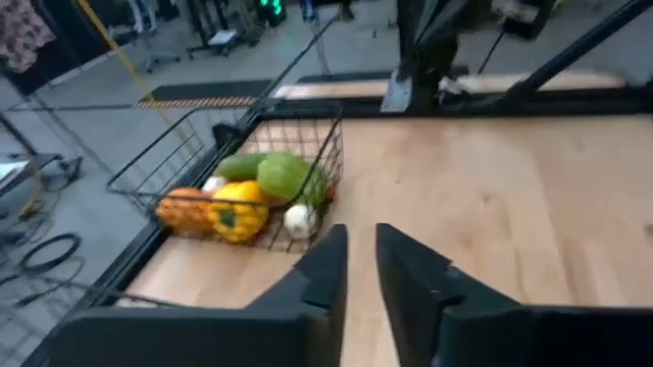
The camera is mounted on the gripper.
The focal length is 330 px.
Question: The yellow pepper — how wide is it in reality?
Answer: 0.08 m.

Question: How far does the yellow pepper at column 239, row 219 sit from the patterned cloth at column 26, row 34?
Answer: 5.73 m.

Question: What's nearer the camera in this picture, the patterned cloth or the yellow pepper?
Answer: The yellow pepper.

